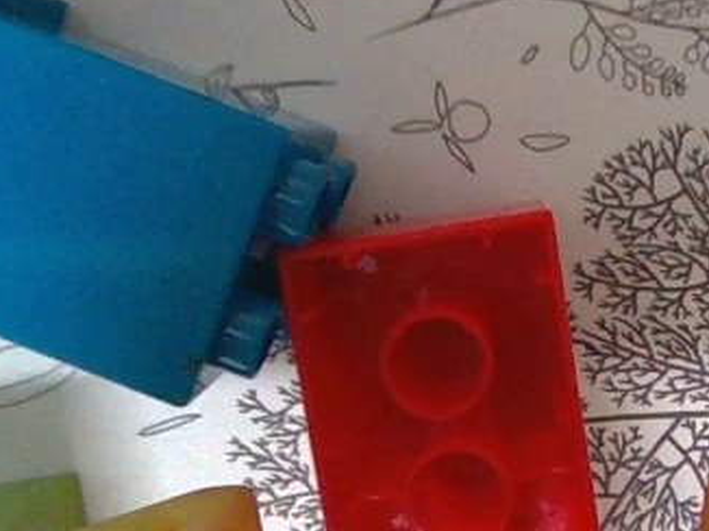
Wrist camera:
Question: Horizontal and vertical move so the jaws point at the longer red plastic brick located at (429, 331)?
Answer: 0.6 centimeters to the left and 1.6 centimeters up, then it's aligned.

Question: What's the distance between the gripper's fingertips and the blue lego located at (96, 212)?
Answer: Around 5.3 centimeters to the blue lego located at (96, 212).

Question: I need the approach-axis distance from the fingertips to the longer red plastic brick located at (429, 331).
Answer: 1.3 centimeters in the pointing direction.

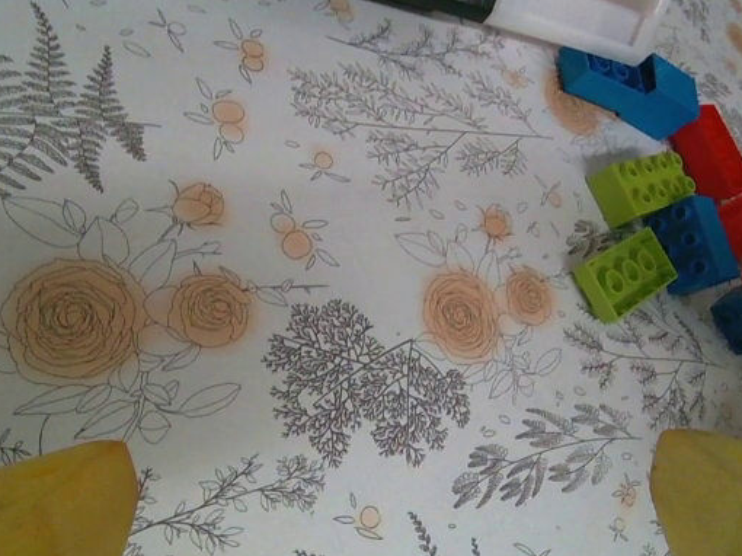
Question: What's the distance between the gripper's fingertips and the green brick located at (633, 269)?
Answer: Around 24.1 centimeters to the green brick located at (633, 269).

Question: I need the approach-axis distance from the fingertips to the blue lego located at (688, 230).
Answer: 21.4 centimeters in the pointing direction.

